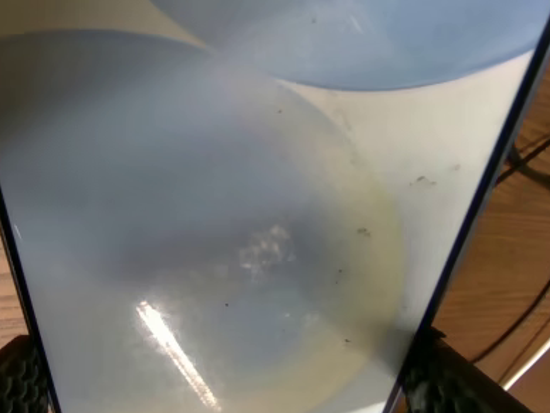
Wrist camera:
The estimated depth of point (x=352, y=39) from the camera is 5.5 cm.
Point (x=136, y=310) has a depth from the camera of 7.6 cm.
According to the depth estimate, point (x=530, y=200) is 44.2 cm from the camera.
